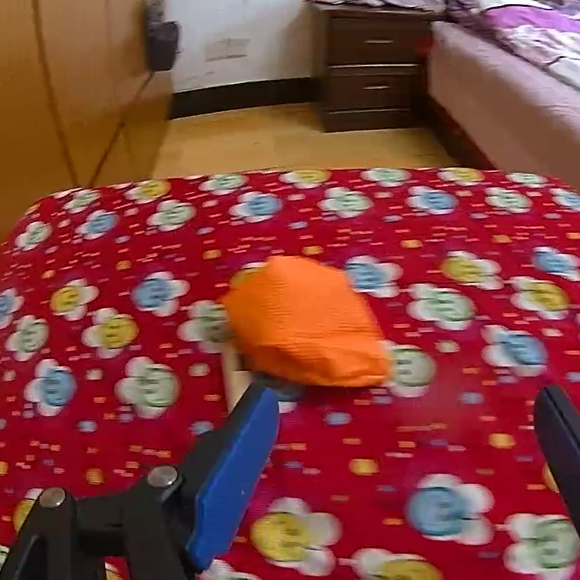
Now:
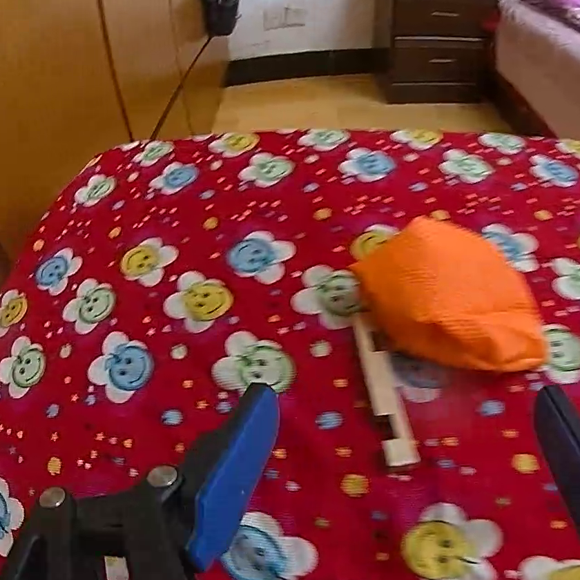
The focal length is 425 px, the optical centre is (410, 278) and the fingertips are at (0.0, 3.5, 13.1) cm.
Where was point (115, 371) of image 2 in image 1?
[47, 390]
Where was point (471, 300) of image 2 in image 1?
[313, 326]
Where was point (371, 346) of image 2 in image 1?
[237, 366]
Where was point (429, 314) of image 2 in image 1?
[272, 339]
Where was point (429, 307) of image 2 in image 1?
[273, 333]
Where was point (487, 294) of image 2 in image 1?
[329, 320]
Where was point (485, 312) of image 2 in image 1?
[325, 336]
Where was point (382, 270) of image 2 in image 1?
[241, 303]
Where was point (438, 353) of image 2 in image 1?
[286, 372]
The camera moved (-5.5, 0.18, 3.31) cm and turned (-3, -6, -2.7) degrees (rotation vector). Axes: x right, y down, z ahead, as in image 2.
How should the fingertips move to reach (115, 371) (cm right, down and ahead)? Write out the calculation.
Same point in image 1: (47, 390)
Lens distortion: too large to triangulate
Depth by eye ~ 17.0 cm
Right of the camera ~ -14.6 cm
Down from the camera ~ 4.6 cm
Offset = (right, down, depth) - fingertips = (-14.6, 4.6, 17.0) - (0.0, 3.5, 13.1) = (-14.6, 1.1, 3.9) cm
If I closed now, would that point be between the fingertips? no
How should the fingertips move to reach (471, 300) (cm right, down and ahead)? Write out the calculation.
Same point in image 1: (313, 326)
Lens distortion: small
Without the rotation = (313, 326) rotated by (3, 6, 2.7) degrees = (358, 299)
Shift in x = 358 - 471 = -113 px
Pixels from centre = 358 - 410 = -52 px
Depth = (focal length * move right - pixels from centre * move ahead) / shift = (425 * (-5.5) - (-52) * 3.31) / (-113) = (-2337.5 - (-172.12)) / (-113) = -2165.38 / (-113) = 19.2 cm
Right of the camera = (x - centre x) * depth / focal length = (471 - 410) * 19.2 / 425 = 2.8 cm
Down from the camera = (y - centre y) * depth / focal length = (300 - 278) * 19.2 / 425 = 1.0 cm
Offset = (right, down, depth) - fingertips = (2.8, 1.0, 19.2) - (0.0, 3.5, 13.1) = (2.8, -2.5, 6.1) cm
If I closed now, would that point be between the fingertips? no
